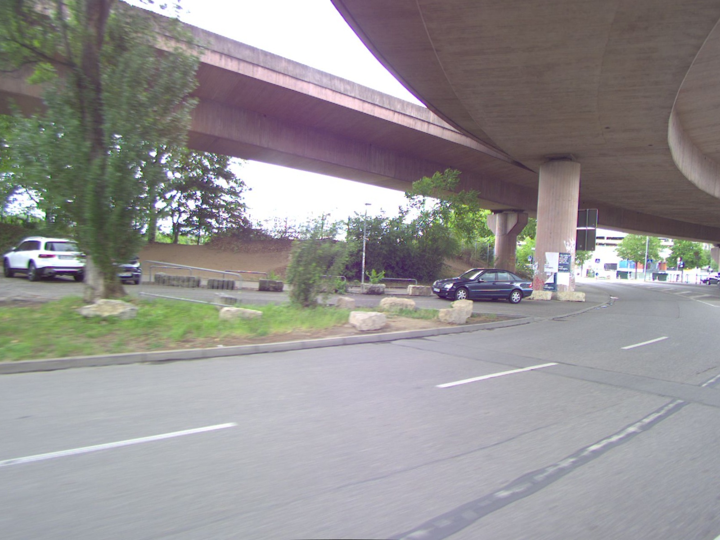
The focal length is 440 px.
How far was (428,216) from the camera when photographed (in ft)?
82.1

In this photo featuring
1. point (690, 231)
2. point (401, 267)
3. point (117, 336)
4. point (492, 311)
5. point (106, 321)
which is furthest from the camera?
point (690, 231)

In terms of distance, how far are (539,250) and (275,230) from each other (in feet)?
55.4

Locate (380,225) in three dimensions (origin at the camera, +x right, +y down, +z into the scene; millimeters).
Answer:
(1112, -2406, 25028)

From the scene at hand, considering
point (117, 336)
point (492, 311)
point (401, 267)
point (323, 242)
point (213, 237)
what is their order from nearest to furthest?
point (117, 336) < point (323, 242) < point (492, 311) < point (401, 267) < point (213, 237)

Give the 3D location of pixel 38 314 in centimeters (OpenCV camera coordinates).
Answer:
(-654, 88, 883)

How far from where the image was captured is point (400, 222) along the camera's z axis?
2697 cm

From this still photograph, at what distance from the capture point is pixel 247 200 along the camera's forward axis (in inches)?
1137

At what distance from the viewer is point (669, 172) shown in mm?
25308

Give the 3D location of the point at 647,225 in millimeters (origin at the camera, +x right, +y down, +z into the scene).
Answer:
(32166, -4785, 50652)

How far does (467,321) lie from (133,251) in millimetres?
8912

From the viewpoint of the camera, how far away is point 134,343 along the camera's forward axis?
7939 mm

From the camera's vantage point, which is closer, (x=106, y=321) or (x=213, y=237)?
(x=106, y=321)

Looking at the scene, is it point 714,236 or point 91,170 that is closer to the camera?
point 91,170

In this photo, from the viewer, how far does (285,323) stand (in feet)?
33.7

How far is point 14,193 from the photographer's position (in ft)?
30.1

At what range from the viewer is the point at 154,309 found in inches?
404

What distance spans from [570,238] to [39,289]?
23.7 metres

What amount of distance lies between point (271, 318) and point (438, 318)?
16.2 feet

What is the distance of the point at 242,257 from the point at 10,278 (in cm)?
1233

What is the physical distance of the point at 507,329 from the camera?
1221 cm

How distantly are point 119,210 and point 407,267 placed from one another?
1840 cm
